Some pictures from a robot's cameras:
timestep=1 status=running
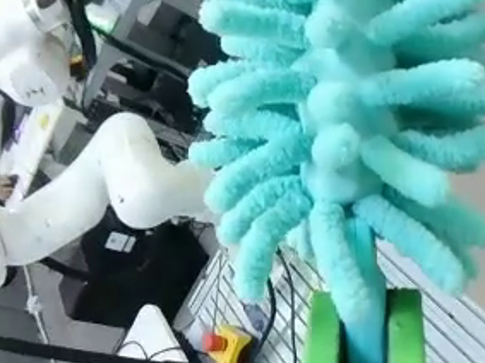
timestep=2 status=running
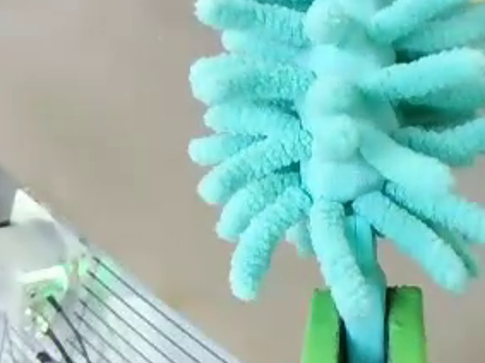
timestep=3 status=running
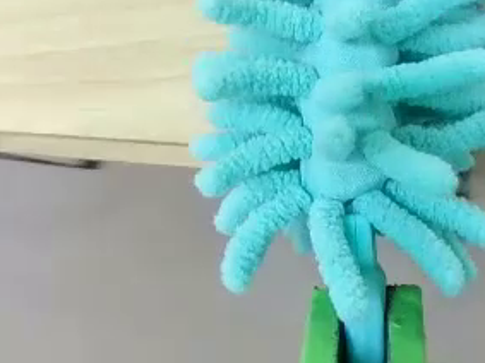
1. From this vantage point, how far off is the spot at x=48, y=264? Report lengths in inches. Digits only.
28
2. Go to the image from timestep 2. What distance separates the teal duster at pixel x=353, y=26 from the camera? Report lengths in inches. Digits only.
4
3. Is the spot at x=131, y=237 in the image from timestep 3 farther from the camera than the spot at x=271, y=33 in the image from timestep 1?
yes
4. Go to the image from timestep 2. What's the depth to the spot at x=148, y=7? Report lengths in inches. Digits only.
31
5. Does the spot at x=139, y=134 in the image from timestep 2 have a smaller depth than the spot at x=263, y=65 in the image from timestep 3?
no
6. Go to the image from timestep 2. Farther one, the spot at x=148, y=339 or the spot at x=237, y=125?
spot at x=148, y=339
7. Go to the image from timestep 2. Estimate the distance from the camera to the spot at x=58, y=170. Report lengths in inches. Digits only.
35
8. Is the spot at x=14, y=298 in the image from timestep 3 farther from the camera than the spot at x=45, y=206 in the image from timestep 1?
no
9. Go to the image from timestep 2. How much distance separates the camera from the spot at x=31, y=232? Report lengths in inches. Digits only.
42
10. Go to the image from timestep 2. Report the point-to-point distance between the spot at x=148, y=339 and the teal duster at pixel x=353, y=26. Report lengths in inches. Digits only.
36
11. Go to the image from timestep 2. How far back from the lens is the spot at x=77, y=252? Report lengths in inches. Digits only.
42
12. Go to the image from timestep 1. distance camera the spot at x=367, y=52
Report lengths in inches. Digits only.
4
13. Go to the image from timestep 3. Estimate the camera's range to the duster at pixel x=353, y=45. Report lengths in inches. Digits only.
4
